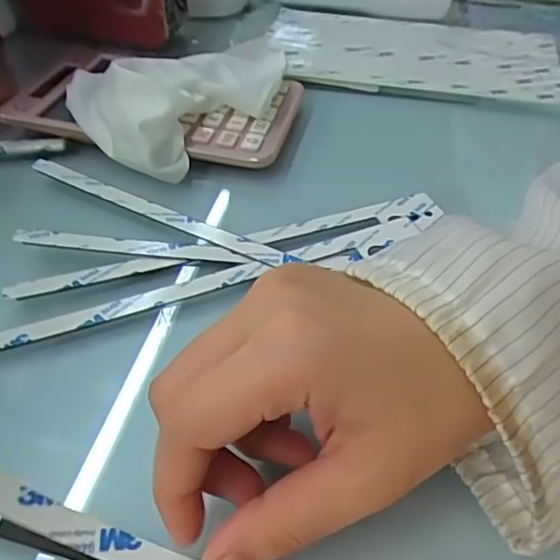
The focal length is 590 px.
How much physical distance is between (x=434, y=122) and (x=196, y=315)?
25.3cm

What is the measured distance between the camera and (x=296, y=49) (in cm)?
48.0

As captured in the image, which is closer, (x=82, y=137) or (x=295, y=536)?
(x=295, y=536)

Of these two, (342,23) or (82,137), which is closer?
(82,137)

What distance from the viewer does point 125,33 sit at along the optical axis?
1.615 feet

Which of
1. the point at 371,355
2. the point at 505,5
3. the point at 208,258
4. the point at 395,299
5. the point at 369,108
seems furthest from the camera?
the point at 505,5

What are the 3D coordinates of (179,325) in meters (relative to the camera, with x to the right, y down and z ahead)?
(-0.046, 0.021, 0.275)

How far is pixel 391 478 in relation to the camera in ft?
0.567

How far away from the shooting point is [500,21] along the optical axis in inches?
21.11

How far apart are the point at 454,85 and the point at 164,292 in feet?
0.925

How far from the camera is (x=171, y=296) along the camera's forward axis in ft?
0.905

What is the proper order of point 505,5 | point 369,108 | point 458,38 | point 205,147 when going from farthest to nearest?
point 505,5
point 458,38
point 369,108
point 205,147

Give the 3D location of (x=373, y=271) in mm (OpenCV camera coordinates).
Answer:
(32, -3, 205)

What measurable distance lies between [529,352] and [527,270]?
25 millimetres

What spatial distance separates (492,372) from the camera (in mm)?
171

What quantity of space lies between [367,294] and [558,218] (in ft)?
0.265

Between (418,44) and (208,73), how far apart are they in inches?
7.77

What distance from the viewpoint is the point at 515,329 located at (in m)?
0.174

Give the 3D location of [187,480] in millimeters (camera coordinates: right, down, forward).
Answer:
(-27, 59, 175)

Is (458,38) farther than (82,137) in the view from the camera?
Yes

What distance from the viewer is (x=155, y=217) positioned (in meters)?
0.318

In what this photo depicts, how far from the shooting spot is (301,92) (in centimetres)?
41.6

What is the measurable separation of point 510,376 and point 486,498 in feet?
0.193
